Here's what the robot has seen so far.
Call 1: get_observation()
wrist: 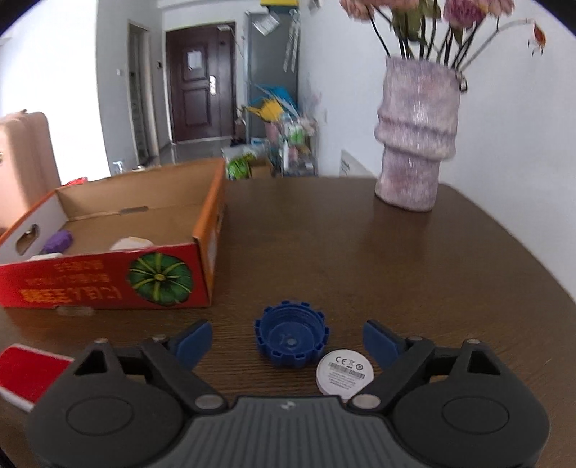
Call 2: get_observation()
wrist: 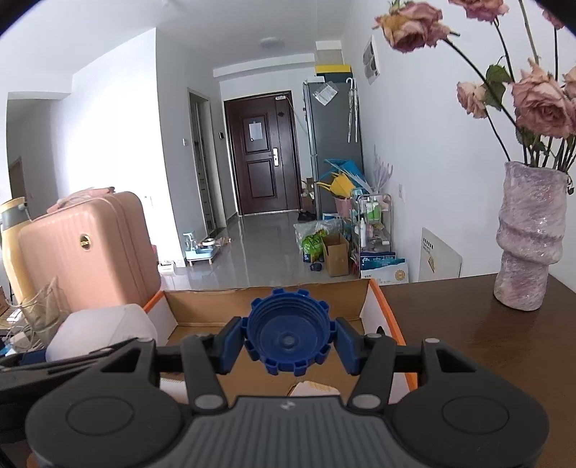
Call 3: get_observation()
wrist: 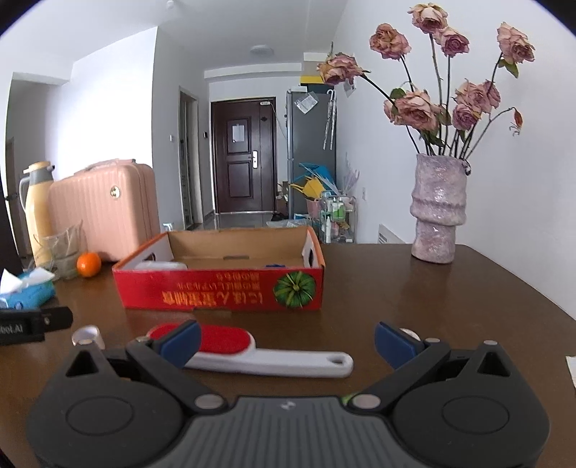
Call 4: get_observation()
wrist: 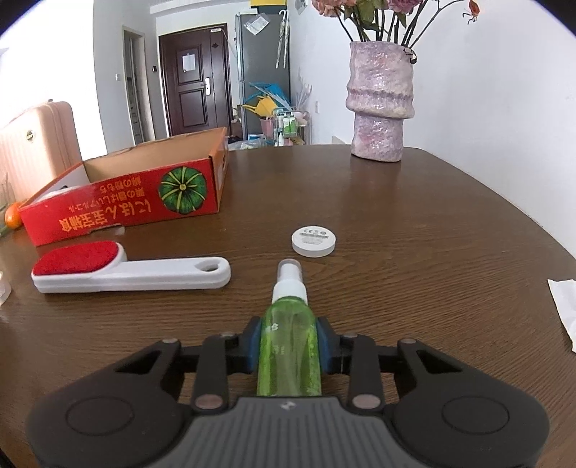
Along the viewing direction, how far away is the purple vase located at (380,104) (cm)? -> 39.9 cm
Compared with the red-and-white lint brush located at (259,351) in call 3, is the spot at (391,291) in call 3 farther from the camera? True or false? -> true
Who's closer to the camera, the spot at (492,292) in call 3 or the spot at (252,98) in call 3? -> the spot at (492,292) in call 3
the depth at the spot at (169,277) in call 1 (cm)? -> 19.8 cm
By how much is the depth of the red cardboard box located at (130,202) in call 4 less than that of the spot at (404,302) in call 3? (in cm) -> 12.0 cm
